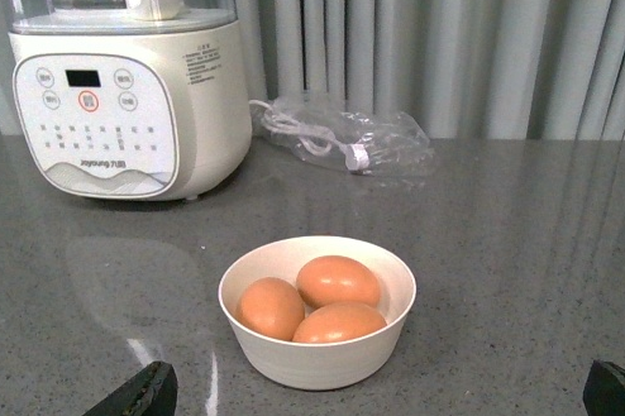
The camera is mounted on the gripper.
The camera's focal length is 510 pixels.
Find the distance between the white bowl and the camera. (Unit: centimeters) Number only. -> 27.0
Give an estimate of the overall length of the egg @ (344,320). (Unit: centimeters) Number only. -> 4.9
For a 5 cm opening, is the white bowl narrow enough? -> Nope
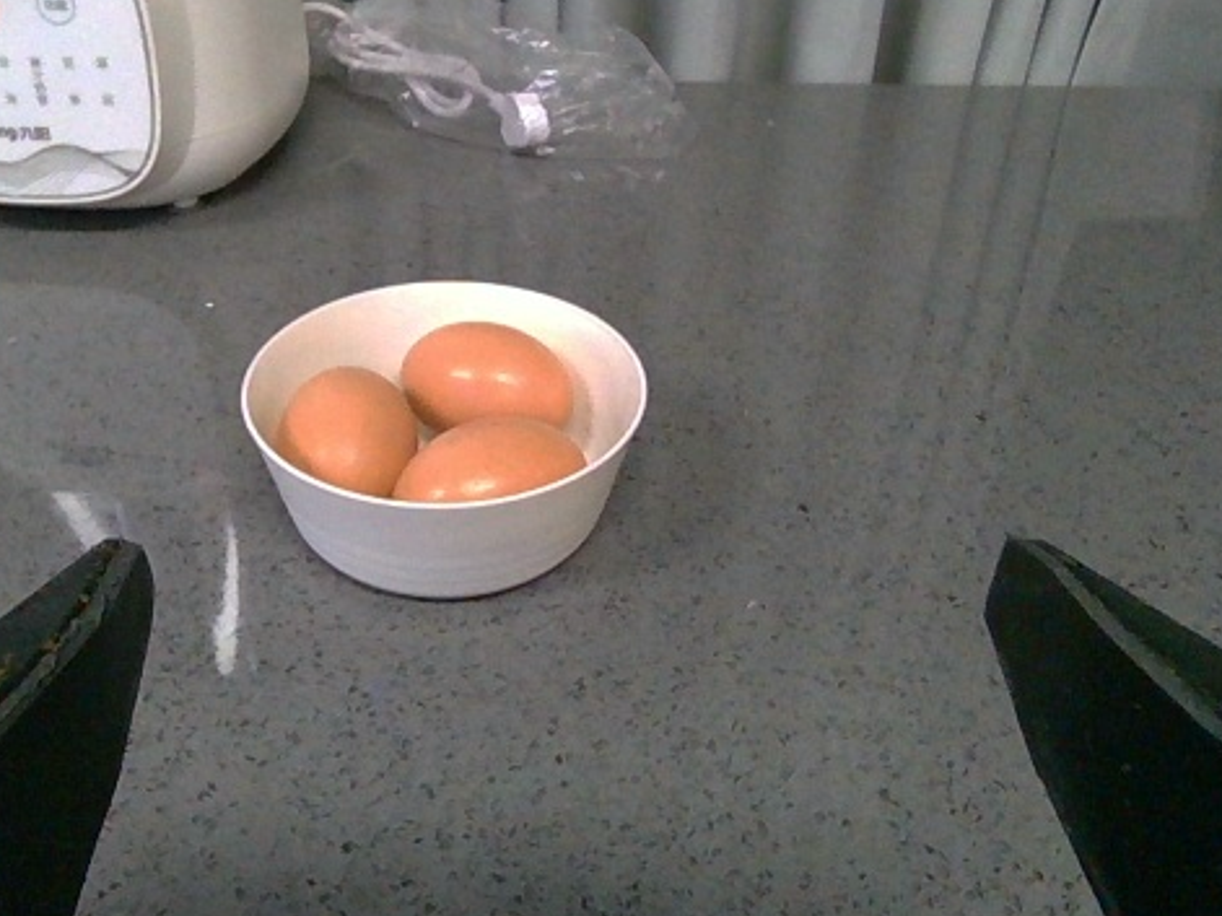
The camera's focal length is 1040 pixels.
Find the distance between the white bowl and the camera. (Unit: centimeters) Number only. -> 27.3
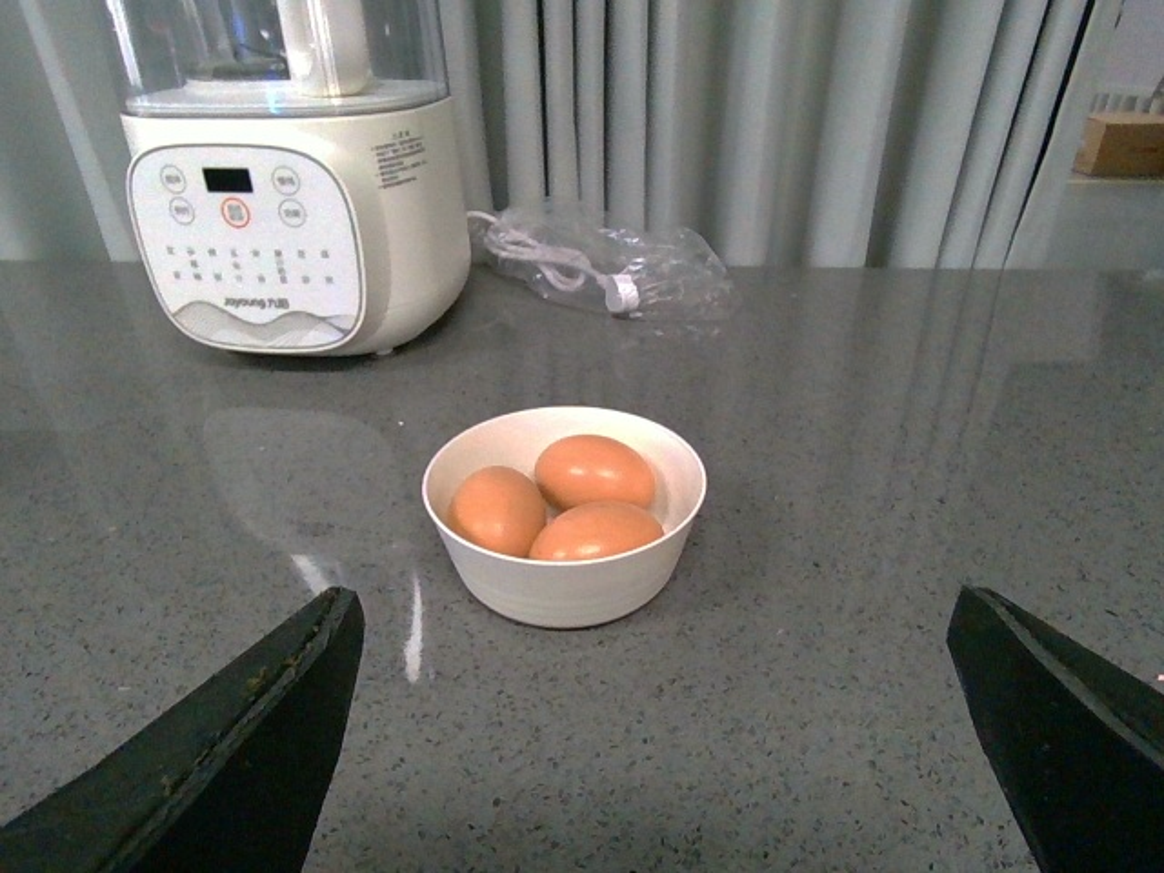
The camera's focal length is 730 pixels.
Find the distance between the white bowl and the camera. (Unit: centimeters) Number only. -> 27.4
